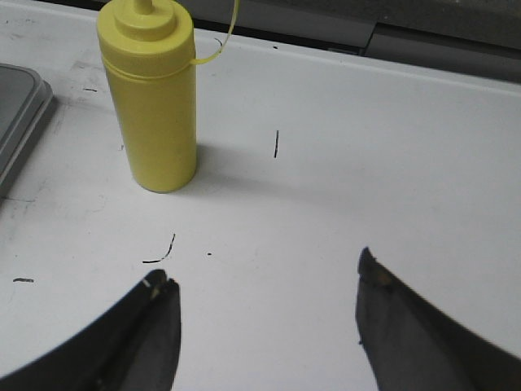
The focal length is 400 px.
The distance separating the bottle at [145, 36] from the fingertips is 19.3 centimetres.
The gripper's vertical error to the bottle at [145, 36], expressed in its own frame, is 7.0 centimetres up.
